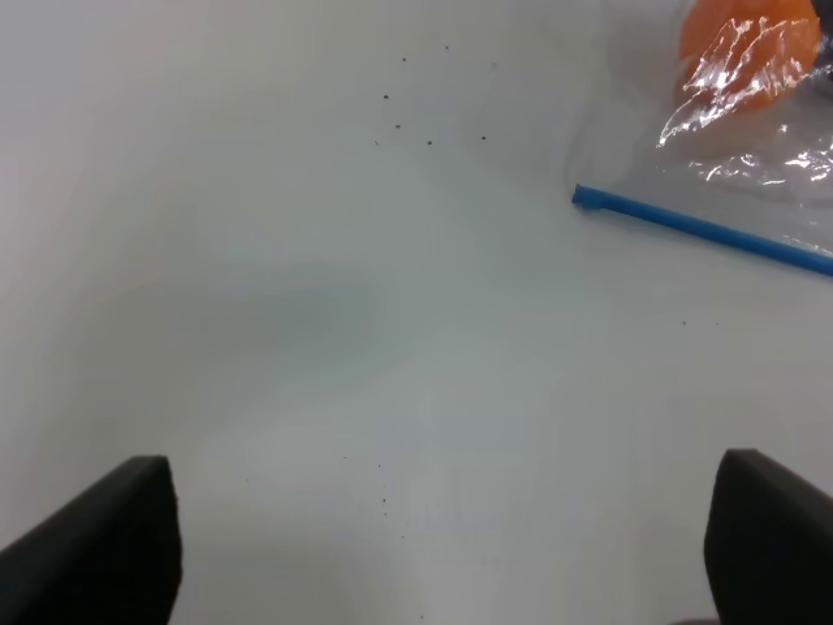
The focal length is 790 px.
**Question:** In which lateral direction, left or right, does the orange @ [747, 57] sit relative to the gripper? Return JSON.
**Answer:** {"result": "right"}

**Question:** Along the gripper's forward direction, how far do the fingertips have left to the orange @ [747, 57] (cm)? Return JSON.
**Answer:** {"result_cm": 40.2}

